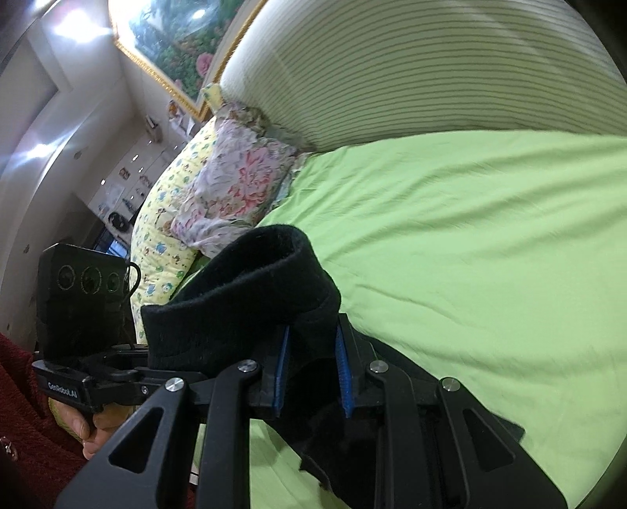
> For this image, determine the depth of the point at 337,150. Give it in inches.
Approximately 18.1 in.
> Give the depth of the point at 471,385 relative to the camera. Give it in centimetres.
Approximately 14.2 cm.
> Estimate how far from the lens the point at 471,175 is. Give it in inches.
Approximately 8.7 in.
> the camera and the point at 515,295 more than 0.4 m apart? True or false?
False.
